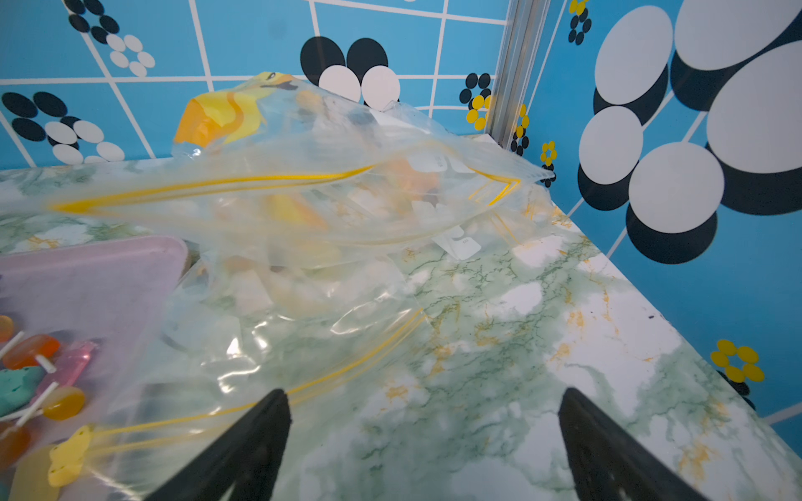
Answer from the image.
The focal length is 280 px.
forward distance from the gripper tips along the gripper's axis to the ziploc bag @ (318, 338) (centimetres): 8
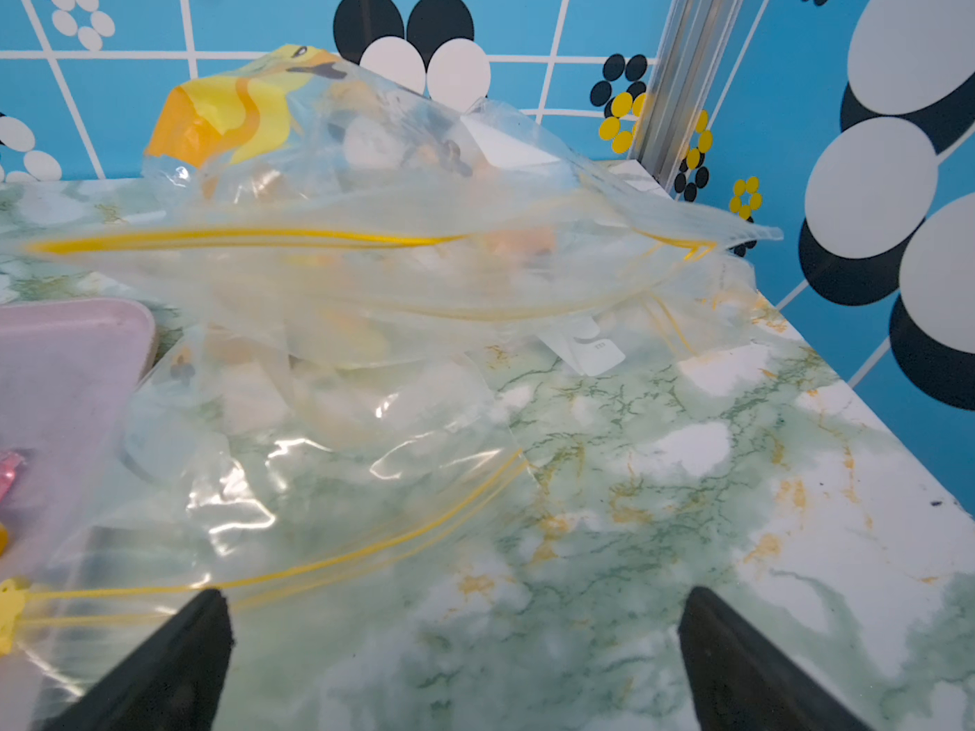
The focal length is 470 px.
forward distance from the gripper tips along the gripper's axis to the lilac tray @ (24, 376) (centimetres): 13
